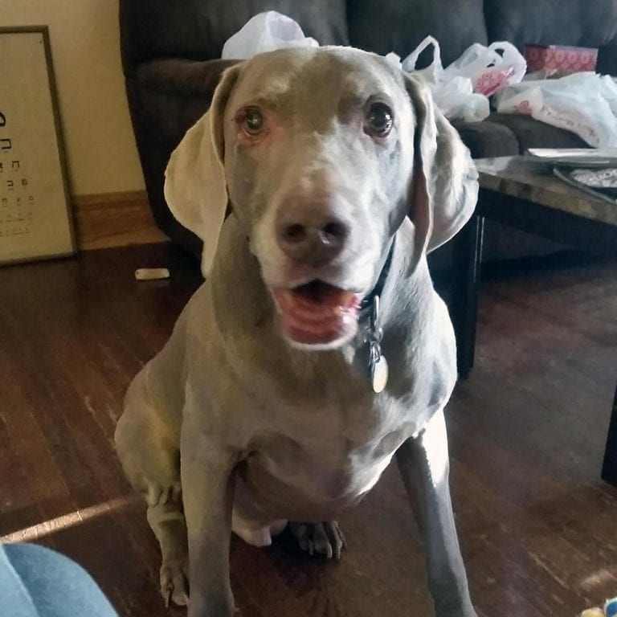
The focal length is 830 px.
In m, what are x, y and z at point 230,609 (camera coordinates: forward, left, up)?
(1.22, 0.11, -0.44)

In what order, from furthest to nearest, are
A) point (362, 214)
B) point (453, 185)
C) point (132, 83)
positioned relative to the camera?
point (132, 83) > point (453, 185) > point (362, 214)

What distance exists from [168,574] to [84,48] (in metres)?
2.24

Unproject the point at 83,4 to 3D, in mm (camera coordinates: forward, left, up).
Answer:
(2988, 811, 1095)

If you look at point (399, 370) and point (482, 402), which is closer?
point (399, 370)

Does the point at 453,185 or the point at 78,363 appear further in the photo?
the point at 78,363

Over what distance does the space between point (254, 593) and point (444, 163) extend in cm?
79

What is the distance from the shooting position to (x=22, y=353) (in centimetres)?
227

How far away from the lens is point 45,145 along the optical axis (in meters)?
3.02

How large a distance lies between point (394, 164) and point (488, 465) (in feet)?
3.08

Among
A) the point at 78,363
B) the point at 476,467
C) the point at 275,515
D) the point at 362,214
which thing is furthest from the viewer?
the point at 78,363

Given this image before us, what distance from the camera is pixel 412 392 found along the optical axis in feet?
3.63

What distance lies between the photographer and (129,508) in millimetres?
1611

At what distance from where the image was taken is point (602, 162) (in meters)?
1.75

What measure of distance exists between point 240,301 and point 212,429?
0.62 ft

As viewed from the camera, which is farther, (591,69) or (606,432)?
(591,69)

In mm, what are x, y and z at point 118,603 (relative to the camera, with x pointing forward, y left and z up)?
(1372, 314, -488)

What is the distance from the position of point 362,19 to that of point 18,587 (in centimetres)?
286

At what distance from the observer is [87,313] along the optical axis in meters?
2.56

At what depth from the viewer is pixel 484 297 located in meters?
2.67

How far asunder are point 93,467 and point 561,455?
0.99 m

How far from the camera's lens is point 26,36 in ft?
9.55

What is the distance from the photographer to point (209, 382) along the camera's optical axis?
3.73 ft
